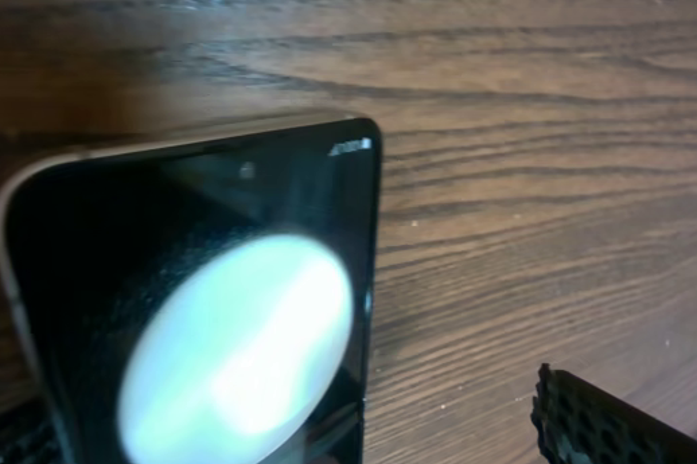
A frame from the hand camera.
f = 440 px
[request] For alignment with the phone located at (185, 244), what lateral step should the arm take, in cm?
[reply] left 3 centimeters
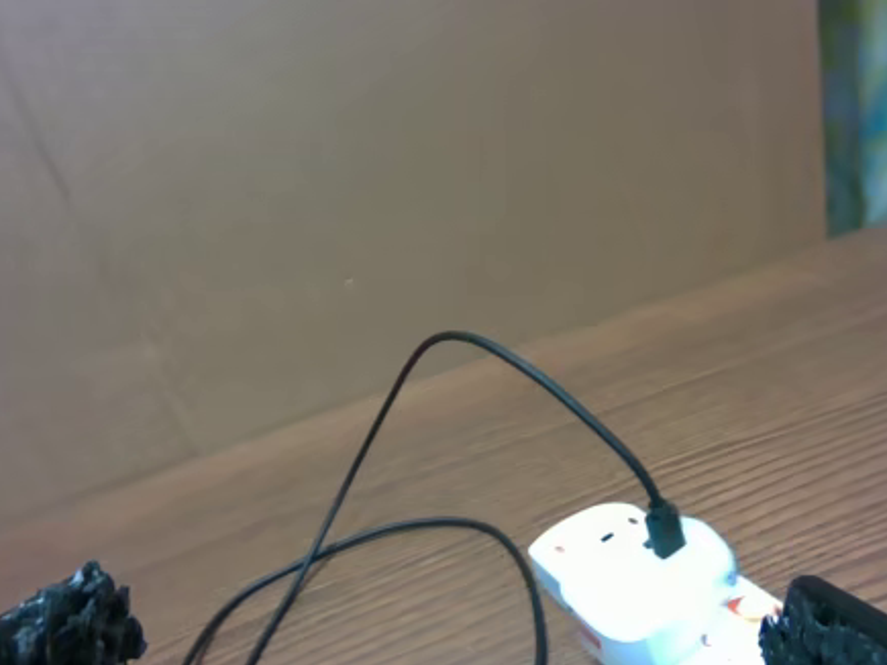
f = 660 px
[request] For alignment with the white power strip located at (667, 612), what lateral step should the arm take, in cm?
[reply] right 8 centimeters
